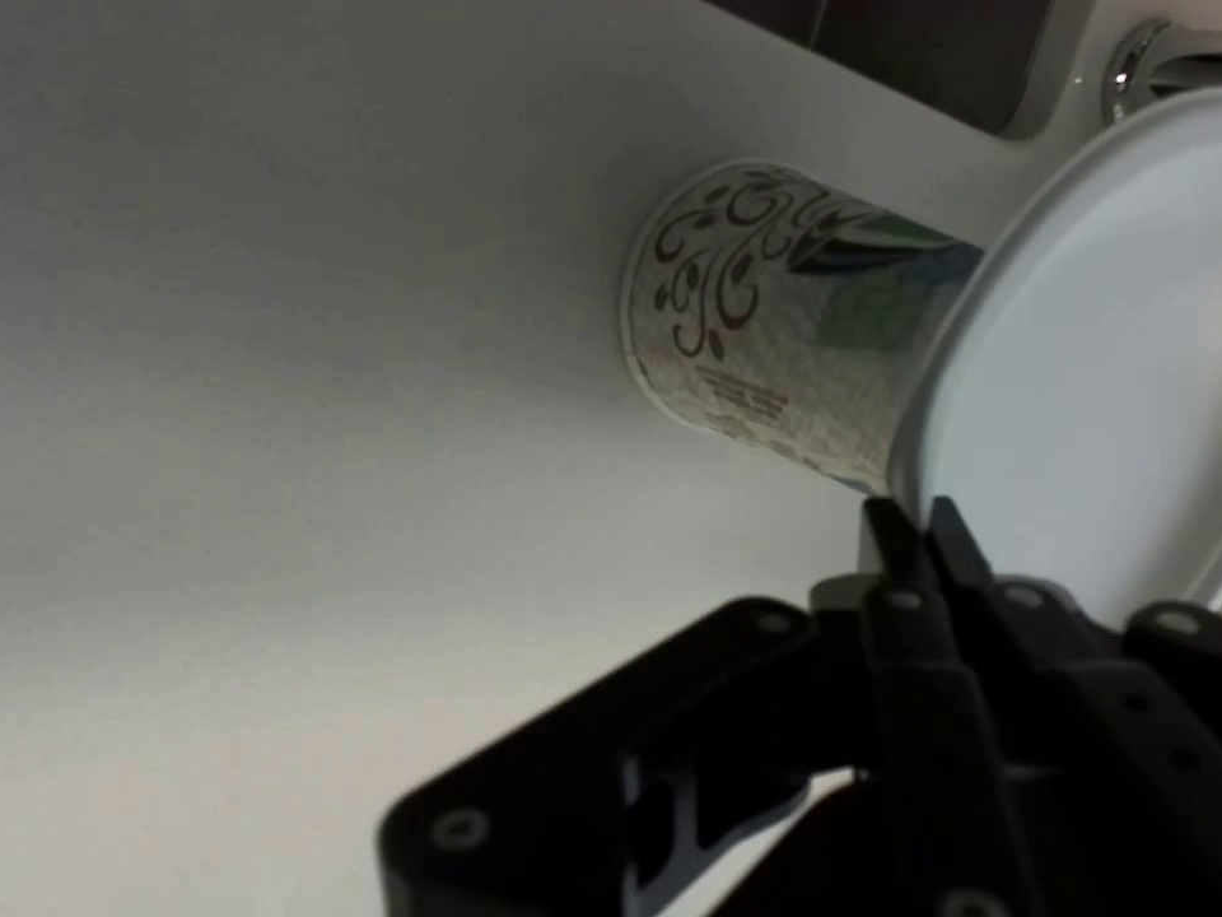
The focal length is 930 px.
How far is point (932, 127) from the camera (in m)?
0.309
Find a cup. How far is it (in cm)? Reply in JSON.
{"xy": [794, 288], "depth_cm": 21.9}
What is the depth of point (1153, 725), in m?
0.094
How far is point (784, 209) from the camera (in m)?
0.240
